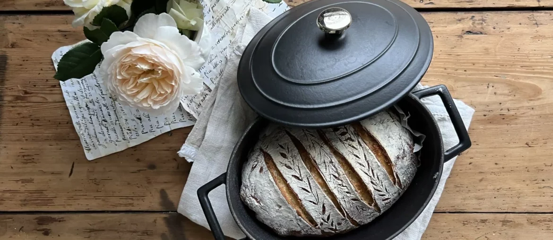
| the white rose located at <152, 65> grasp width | 10.2cm. |
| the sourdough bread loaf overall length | 22.8cm. |
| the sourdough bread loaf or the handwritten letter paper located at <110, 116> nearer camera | The sourdough bread loaf. |
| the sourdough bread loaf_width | 13.6cm. |
